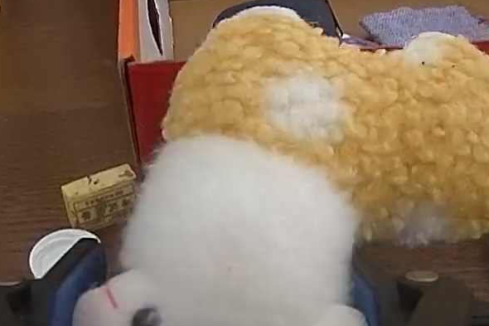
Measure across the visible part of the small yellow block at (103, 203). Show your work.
Physical size ≈ 2.3 cm
Edges: (94, 174), (111, 225)
Size in the image = √((111 − 94)² + (225 − 174)²) = 54 px
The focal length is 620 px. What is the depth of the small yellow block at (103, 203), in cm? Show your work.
Distance from the camera = focal length × physical size ÷ size in the image = 620 × 2.3 ÷ 54 = 26.4 cm
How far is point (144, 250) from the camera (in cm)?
11.7
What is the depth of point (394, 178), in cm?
13.5
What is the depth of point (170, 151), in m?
0.135
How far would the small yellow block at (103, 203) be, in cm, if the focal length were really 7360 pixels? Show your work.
Distance from the camera = focal length × physical size ÷ size in the image = 7360 × 2.3 ÷ 54 = 313.5 cm
